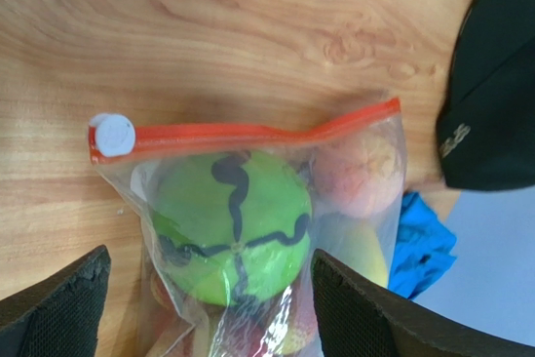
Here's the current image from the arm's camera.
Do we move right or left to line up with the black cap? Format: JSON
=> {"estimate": "right"}
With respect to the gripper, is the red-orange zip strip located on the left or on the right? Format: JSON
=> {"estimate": "left"}
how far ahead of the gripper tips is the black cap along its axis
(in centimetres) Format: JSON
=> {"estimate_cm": 22.0}
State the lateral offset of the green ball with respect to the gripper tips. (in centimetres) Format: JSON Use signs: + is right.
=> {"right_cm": 1.0}
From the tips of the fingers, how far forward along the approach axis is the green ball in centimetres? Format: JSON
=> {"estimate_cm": 3.4}
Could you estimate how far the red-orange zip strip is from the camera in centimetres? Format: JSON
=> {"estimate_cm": 17.1}
